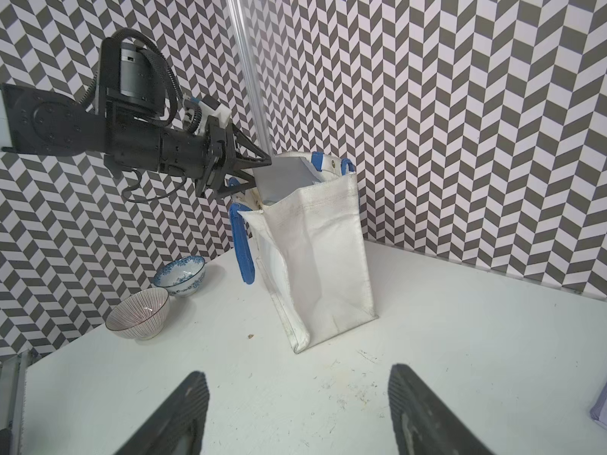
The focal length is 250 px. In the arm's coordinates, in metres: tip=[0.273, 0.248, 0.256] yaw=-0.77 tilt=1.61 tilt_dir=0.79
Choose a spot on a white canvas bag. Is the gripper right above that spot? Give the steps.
White canvas bag: pixel (316, 256)
Where the gripper would land: below the picture
Offset right in the picture ≈ 0.034 m
Offset up in the picture ≈ 0.255 m
Picture right, in the arm's axes = (cos(yaw), sin(yaw)) = (cos(-0.77), sin(-0.77)) = (0.718, -0.696)
Picture up, in the arm's axes = (-sin(yaw), cos(yaw)) = (0.696, 0.718)
Move = offset right * picture right + offset up * picture up = 0.034 * (0.718, -0.696) + 0.255 * (0.696, 0.718) = (0.202, 0.159) m
New position = tip + move = (0.273, 0.248) + (0.202, 0.159) = (0.475, 0.407) m
Length of the move = sqrt(0.202^2 + 0.159^2) = 0.257 m
Lined up (within 0.02 m)? 0.257 >= 0.02, so no
